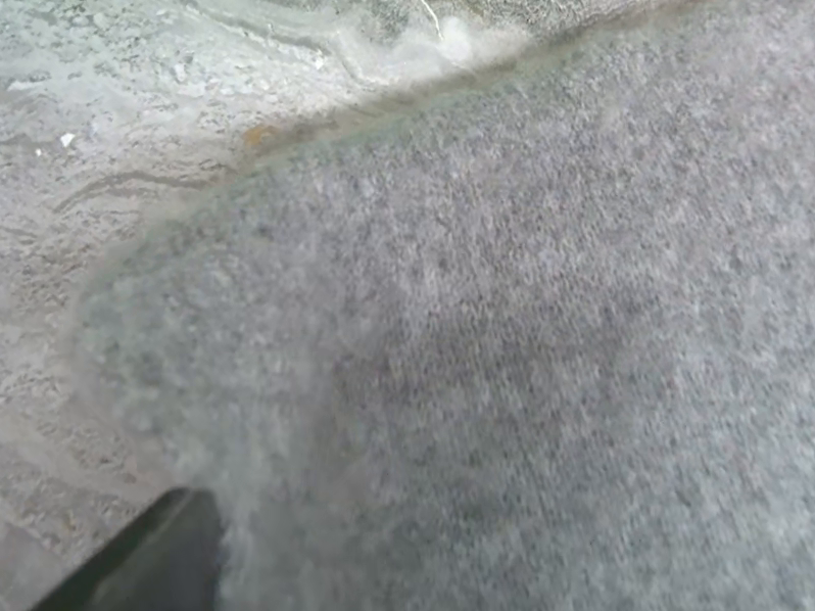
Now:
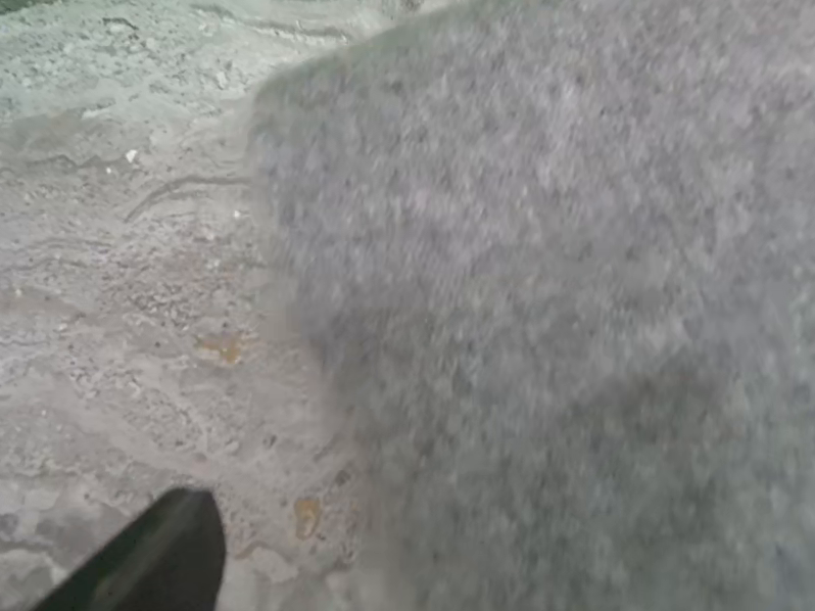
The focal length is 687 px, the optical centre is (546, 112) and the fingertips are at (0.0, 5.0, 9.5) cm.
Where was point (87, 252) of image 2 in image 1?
[5, 241]
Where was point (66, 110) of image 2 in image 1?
out of view
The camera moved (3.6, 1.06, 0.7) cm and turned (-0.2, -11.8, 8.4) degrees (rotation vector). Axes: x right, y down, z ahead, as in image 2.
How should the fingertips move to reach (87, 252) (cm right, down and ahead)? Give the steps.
Same point in image 1: (5, 241)
Lens distortion: small
Corrected for the turn = (5, 241) rotated by (0.2, 11.8, -8.4) degrees = (225, 282)
Shift in x = 225 - 87 = 138 px
Pixels from centre = 225 - 546 = -321 px
Depth = (focal length * move right - pixels from centre * move ahead) / shift = (687 * 3.6 - (-321) * 0.7) / 138 = (2473.2 - (-224.7)) / 138 = 2697.9 / 138 = 19.6 cm
Right of the camera: about -13.1 cm
Down from the camera: about 3.7 cm
From the fingertips = (right, down, depth) - fingertips = (-13.1, 3.7, 19.6) - (0.0, 5.0, 9.5) = (-13.1, -1.3, 10.1) cm
Between the fingers? no
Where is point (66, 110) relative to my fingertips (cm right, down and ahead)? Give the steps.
Same point in image 1: out of view, so can't triangulate
Estimated depth: about 21.6 cm
Right of the camera = (x - centre x) * depth / focal length = (66 - 546) * 21.6 / 687 = -15.1 cm
Down from the camera = (y - centre y) * depth / focal length = (110 - 112) * 21.6 / 687 = -0.1 cm
From the fingertips = (right, down, depth) - fingertips = (-15.1, -0.1, 21.6) - (0.0, 5.0, 9.5) = (-15.1, -5.1, 12.1) cm
Between the fingers? no
